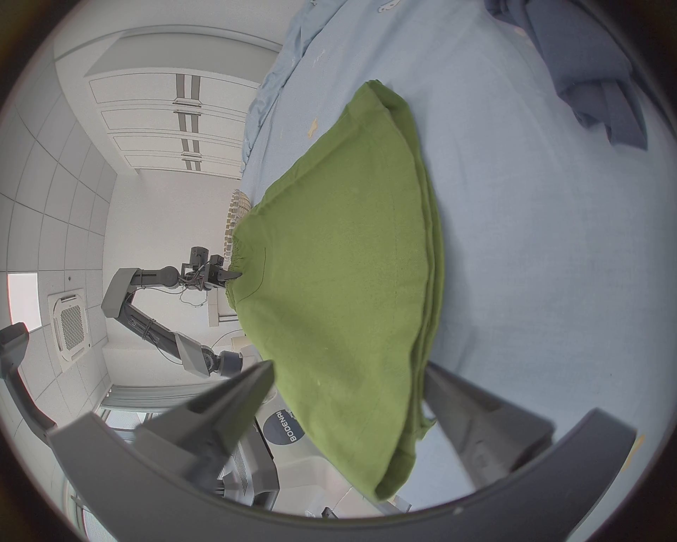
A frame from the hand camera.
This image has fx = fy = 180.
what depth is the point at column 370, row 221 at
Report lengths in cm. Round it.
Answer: Roughly 13 centimetres from the viewpoint.
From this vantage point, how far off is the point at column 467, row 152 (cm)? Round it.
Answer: 8 centimetres.
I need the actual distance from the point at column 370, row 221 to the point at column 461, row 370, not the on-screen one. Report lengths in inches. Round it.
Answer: Roughly 4 inches.
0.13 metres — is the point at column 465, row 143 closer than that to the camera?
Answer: yes
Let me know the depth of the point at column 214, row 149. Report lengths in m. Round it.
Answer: About 1.47 metres.
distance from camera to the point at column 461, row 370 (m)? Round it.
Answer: The depth is 0.08 metres.
